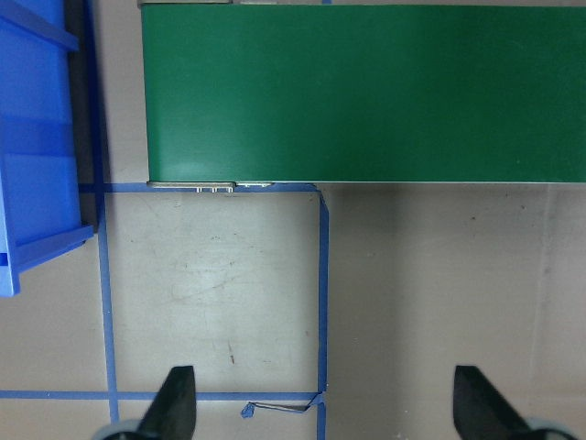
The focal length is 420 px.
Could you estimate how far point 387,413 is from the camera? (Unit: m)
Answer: About 0.489m from the camera.
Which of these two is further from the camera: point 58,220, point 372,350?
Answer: Farther: point 372,350
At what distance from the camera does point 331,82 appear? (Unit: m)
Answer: Roughly 0.368m.
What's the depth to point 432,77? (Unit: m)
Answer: 0.367m, roughly.
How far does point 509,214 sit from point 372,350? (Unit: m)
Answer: Best guess: 0.210m.
